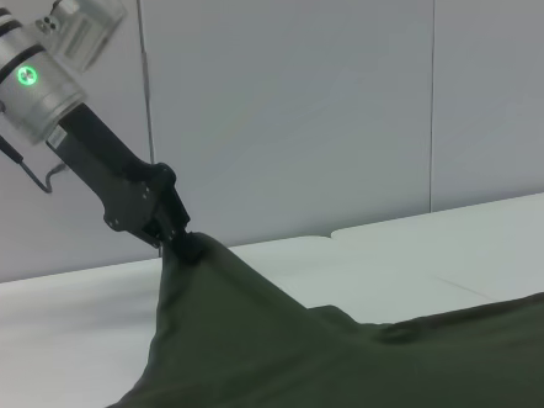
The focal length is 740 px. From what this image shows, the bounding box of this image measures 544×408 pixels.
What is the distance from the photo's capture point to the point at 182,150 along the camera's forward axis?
2.767 feet

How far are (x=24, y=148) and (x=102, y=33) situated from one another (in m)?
0.197

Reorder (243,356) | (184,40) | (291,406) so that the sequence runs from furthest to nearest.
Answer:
1. (184,40)
2. (243,356)
3. (291,406)

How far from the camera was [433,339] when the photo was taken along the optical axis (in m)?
0.554

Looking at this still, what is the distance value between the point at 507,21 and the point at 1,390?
31.39 inches

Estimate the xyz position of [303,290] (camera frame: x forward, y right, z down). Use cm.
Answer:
(71.2, 3.0, 8.3)

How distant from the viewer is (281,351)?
548 millimetres

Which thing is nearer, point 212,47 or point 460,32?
point 212,47

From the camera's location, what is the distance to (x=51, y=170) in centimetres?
77.1

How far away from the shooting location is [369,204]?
97.7 centimetres

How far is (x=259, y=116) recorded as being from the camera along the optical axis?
877mm

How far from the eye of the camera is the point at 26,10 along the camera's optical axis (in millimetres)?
745

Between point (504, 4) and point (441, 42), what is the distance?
0.110 m

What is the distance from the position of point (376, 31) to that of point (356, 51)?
36 millimetres

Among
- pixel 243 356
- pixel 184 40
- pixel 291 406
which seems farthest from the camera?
pixel 184 40

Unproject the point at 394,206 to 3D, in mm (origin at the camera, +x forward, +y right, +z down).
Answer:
(998, 165, 3)

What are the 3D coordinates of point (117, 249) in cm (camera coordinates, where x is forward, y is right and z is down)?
(82.9, -17.1, 5.1)

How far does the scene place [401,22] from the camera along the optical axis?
36.98 inches

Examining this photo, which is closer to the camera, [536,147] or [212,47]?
[212,47]

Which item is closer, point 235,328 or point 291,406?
point 291,406

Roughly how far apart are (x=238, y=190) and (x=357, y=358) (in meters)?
0.394

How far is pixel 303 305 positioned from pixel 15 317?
0.256m

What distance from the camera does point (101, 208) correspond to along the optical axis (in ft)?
2.662
